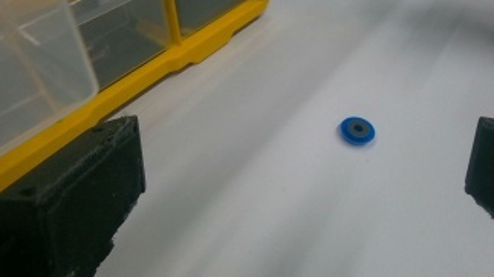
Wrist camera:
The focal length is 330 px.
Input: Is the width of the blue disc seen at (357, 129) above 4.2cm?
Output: nope
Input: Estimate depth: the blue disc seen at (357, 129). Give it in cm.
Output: 28.3cm
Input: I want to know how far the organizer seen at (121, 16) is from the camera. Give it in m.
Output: 0.258m
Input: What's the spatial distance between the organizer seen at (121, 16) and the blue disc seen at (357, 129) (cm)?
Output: 21.1cm
